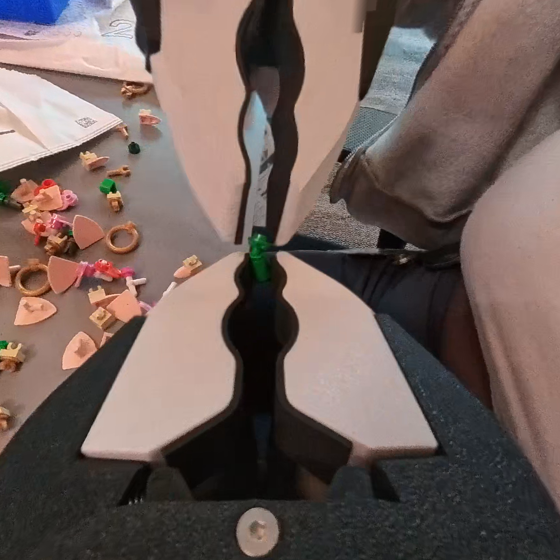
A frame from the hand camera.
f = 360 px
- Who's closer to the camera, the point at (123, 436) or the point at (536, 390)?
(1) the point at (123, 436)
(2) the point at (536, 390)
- 1
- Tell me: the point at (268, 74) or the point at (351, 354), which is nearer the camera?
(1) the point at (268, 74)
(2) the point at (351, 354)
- 2
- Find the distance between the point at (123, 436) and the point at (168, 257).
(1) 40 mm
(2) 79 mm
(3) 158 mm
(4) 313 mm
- 3
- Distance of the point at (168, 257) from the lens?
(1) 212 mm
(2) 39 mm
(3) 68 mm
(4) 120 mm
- 1
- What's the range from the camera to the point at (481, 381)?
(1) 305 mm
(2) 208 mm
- 2
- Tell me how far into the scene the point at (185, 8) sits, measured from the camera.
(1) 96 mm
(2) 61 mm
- 1
